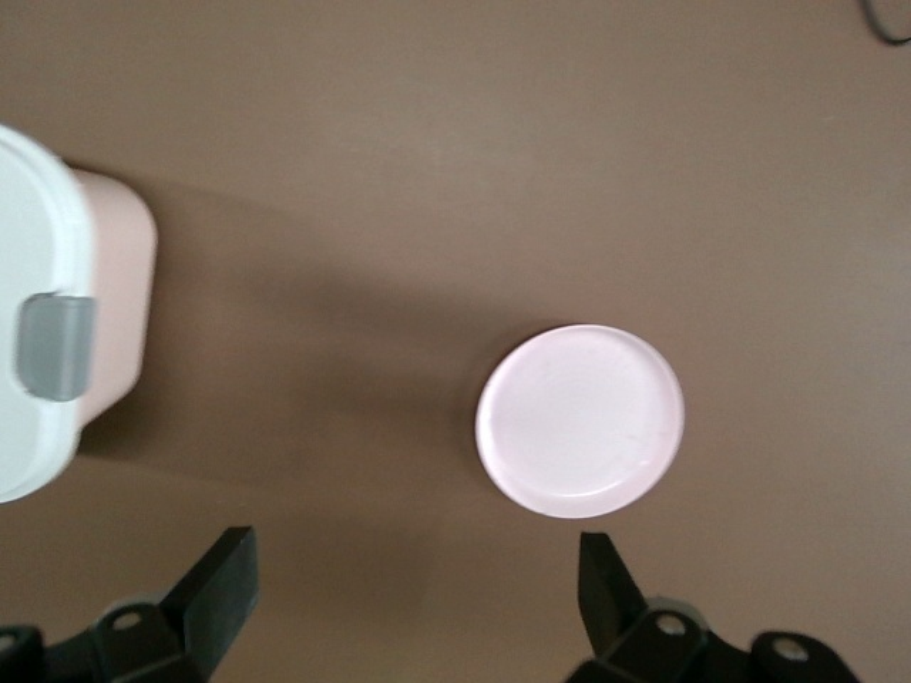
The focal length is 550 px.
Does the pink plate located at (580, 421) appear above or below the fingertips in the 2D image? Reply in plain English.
The pink plate located at (580, 421) appears above the fingertips in the 2D image.

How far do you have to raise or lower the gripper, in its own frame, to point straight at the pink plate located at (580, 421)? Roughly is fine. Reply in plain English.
For the arm to point straight at the pink plate located at (580, 421), its up/down shift in gripper coordinates is 5 centimetres down.

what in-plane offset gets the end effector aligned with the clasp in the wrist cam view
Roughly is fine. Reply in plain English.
Move 23 centimetres to the left and 4 centimetres up to align with the clasp.

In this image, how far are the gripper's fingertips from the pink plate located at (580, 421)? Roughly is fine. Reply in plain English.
Approximately 37 centimetres.

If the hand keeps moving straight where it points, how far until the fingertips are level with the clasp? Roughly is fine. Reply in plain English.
About 17 centimetres along the axis.

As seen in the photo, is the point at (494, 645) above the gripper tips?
No.

